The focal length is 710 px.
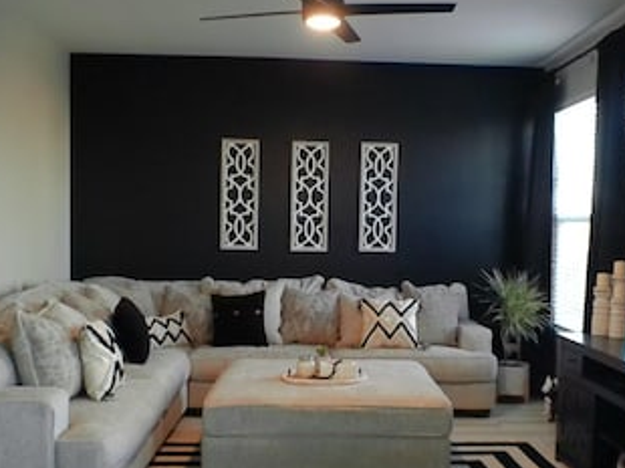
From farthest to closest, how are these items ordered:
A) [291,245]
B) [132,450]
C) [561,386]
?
[291,245], [561,386], [132,450]

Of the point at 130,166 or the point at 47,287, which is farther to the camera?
the point at 130,166

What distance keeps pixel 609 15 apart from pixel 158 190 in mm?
3849

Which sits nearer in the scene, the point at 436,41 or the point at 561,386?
the point at 561,386

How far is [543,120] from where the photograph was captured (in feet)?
18.9

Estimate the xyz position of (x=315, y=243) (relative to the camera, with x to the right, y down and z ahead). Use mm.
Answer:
(39, 89, 6278)

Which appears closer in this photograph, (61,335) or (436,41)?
(61,335)

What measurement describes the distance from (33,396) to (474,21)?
360 centimetres

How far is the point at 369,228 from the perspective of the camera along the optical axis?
6.27 meters

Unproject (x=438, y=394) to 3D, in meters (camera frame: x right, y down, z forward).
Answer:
(0.70, 0.88, 3.80)

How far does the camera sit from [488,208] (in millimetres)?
6301

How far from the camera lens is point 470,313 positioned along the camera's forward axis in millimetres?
6291

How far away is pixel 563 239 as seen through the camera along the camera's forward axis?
18.4 feet

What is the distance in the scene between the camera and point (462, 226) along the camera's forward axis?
6.29 m

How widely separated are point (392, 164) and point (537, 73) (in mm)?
1515

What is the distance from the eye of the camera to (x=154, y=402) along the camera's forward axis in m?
3.95

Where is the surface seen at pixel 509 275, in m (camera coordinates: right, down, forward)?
(1.78, 0.38, 6.23)

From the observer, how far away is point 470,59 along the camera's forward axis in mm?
6030

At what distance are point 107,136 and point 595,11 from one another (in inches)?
160

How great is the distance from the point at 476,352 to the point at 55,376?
10.0ft

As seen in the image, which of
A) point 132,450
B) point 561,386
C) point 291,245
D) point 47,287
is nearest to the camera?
point 132,450

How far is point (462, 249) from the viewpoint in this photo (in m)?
6.30

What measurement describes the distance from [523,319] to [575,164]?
1294 millimetres
